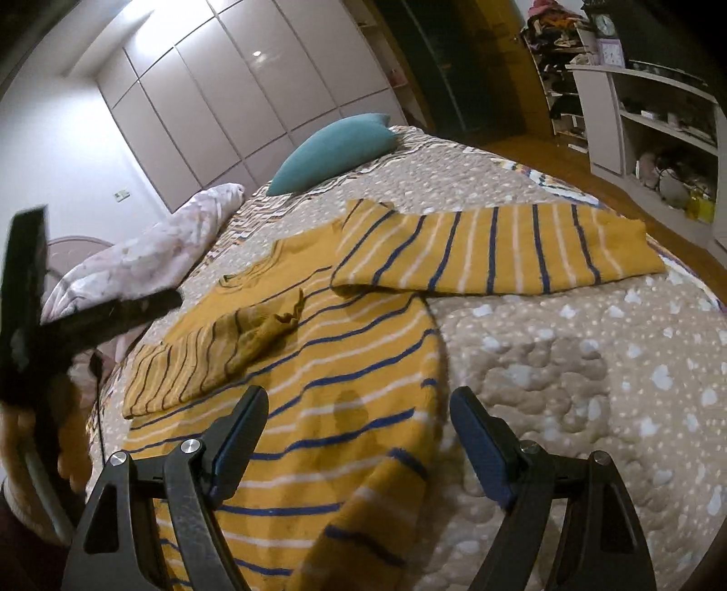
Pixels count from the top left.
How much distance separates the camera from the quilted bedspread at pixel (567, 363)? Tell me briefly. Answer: Looks like 12.6 cm.
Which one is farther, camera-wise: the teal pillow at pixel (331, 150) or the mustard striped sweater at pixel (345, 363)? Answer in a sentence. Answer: That would be the teal pillow.
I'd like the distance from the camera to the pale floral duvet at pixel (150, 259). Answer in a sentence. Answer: I'd estimate 66.6 cm.
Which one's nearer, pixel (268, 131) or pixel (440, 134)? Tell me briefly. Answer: Pixel (268, 131), I think.
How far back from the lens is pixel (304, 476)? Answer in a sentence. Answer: The depth is 14.5 cm.
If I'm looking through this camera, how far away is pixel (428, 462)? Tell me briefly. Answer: Close to 12.3 cm.
